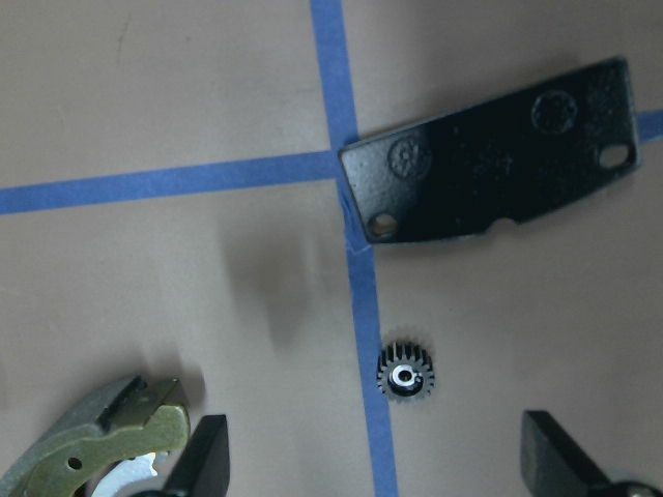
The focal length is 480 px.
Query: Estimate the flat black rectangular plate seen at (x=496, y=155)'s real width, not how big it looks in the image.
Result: ~40 mm
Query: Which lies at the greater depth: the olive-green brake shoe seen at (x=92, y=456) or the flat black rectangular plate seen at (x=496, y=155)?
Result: The olive-green brake shoe
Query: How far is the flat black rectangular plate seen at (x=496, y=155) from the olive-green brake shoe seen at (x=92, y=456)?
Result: ~178 mm
